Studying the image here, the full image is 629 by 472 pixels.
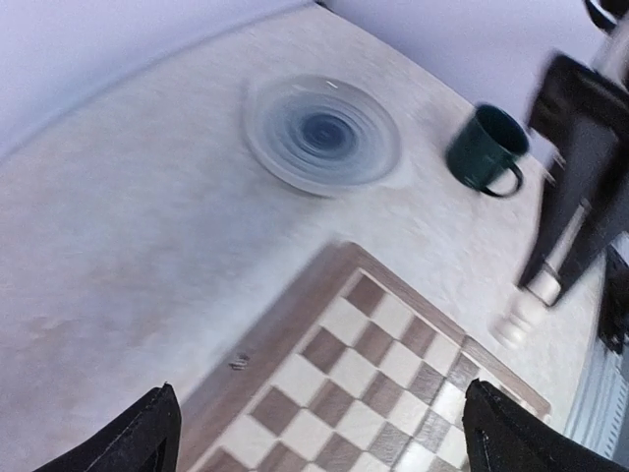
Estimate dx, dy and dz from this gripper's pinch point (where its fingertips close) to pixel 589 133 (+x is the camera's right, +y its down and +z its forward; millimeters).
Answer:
(111, -93, 13)

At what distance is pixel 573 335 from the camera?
363 mm

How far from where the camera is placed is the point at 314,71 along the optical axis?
1.524 ft

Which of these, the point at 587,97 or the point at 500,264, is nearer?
the point at 587,97

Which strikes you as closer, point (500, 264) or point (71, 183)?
point (71, 183)

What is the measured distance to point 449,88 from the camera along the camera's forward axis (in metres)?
0.54

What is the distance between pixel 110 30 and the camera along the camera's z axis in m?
0.34

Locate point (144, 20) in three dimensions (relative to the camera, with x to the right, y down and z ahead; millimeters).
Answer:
(-231, -292, 367)

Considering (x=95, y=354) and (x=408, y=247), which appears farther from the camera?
(x=408, y=247)

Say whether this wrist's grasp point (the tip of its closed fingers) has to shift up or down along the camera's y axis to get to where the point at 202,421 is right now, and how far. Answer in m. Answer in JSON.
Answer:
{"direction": "down", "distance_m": 0.081}

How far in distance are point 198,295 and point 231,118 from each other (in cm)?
21.4

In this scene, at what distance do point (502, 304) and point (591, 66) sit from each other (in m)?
0.44

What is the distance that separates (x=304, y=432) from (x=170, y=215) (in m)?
0.22

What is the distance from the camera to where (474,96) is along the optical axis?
1.953ft

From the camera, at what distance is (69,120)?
1.079ft

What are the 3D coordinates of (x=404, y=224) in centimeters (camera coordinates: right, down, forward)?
(9.7, -1.3, 37.2)

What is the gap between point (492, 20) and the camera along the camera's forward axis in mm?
471

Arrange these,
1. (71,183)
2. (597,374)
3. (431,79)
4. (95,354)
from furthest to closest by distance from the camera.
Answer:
1. (431,79)
2. (597,374)
3. (71,183)
4. (95,354)

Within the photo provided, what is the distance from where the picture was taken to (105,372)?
231 mm

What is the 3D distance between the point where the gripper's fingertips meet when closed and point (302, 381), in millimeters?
164

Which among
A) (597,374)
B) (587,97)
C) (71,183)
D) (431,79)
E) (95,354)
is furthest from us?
(431,79)

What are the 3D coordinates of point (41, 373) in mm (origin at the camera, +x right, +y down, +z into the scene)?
(-230, 114, 212)

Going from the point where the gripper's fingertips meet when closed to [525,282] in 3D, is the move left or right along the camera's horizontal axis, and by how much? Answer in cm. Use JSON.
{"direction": "right", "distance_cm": 8.6}

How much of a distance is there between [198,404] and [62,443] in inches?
4.98

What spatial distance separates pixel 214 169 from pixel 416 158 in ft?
0.82

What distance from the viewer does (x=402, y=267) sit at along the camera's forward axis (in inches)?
13.59

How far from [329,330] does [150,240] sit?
0.18 meters
